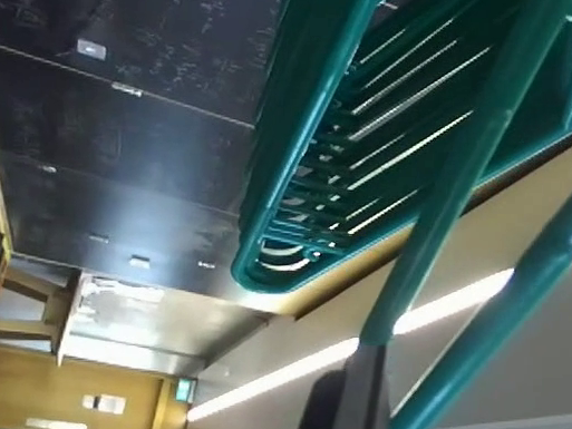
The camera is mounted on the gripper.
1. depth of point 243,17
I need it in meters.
2.53 meters
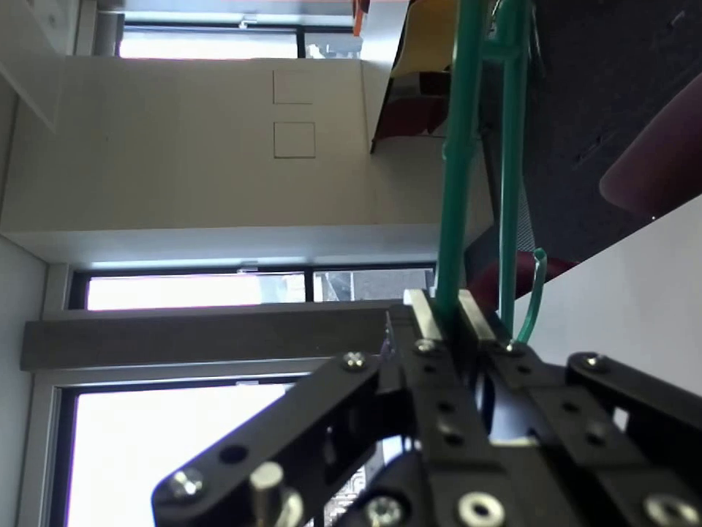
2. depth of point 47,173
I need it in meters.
2.80 meters
